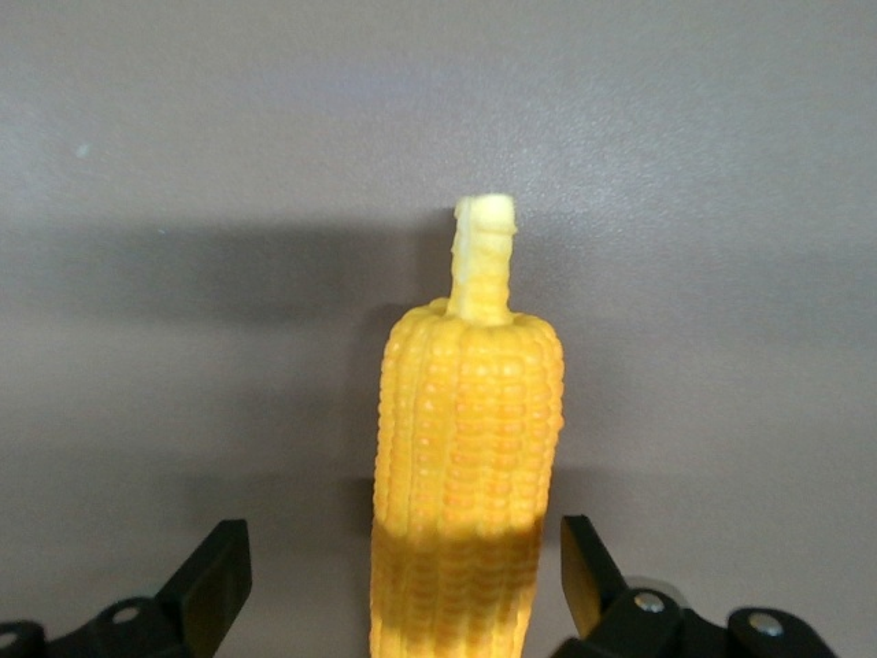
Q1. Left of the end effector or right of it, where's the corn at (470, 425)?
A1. right

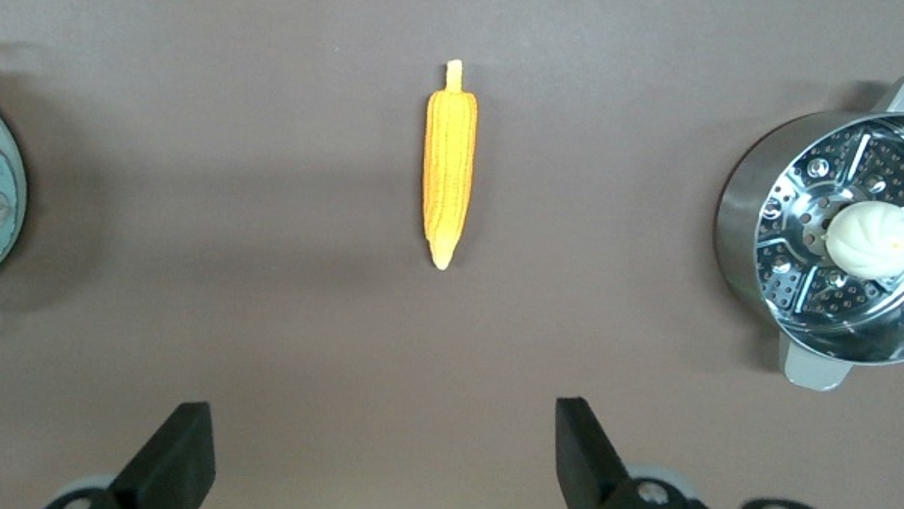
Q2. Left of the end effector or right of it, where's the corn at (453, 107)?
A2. right

